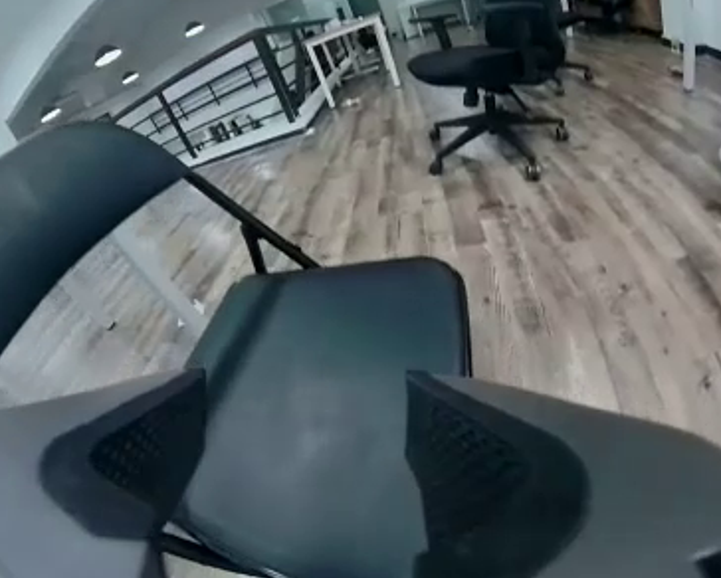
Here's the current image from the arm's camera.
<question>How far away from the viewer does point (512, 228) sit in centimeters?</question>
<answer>about 95.5 centimeters</answer>
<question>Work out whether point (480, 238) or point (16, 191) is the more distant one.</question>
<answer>point (480, 238)</answer>
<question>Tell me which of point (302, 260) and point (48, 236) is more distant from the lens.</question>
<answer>point (302, 260)</answer>
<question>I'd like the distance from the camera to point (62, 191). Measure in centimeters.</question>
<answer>about 23.7 centimeters</answer>
